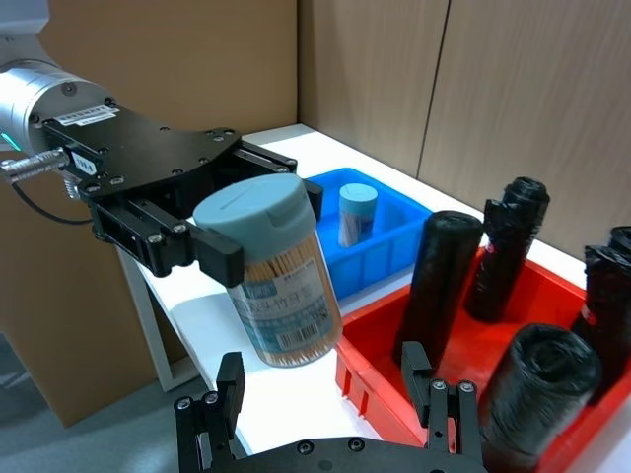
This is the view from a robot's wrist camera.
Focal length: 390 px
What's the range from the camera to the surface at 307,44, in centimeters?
85.9
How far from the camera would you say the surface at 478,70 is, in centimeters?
57.2
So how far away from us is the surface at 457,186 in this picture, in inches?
26.3
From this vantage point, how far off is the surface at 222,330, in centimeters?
41.5
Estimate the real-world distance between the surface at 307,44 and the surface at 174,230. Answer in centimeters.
82.9
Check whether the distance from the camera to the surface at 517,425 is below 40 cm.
yep
